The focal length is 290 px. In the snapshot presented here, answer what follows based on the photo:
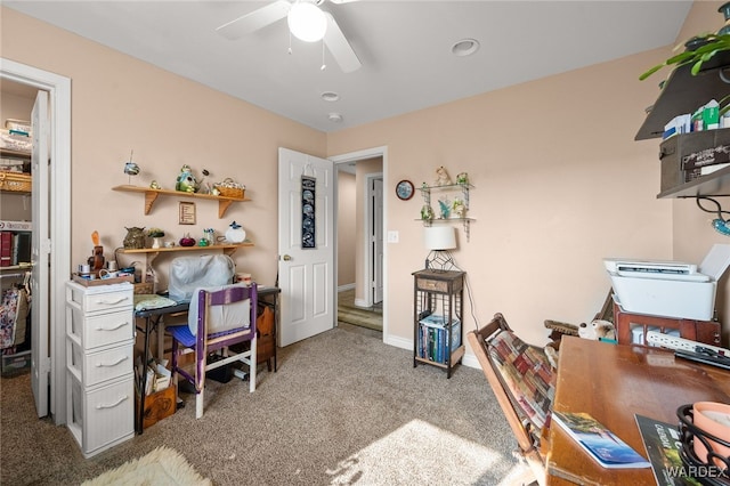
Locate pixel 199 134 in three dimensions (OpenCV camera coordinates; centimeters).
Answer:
(-145, -95, 255)

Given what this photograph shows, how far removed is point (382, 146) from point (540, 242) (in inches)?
73.5

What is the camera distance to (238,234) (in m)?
2.69

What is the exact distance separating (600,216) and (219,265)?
3.01 m

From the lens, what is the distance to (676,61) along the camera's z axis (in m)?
0.76

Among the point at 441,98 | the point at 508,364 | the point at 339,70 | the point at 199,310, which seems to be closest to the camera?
the point at 508,364

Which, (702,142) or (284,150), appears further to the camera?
(284,150)

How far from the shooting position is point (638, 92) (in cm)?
209

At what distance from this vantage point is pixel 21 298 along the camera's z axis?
2.57 m

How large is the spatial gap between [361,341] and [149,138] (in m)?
2.72

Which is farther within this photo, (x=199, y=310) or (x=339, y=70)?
(x=339, y=70)

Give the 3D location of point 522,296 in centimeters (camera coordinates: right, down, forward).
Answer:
(136, 46, 252)

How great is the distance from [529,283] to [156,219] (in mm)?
3096

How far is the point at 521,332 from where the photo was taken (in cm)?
253

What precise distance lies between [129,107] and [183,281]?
133 centimetres

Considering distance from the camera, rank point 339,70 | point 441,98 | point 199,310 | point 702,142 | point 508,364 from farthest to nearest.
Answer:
point 441,98 > point 339,70 > point 199,310 > point 508,364 > point 702,142

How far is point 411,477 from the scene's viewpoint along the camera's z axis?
1488 millimetres

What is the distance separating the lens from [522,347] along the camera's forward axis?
1.48 meters

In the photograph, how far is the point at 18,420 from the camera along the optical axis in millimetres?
1877

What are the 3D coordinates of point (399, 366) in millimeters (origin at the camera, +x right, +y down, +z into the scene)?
(322, 1144, 2705)

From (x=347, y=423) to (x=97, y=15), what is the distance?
295cm

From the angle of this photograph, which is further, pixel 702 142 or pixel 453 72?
pixel 453 72

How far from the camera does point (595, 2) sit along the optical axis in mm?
1632
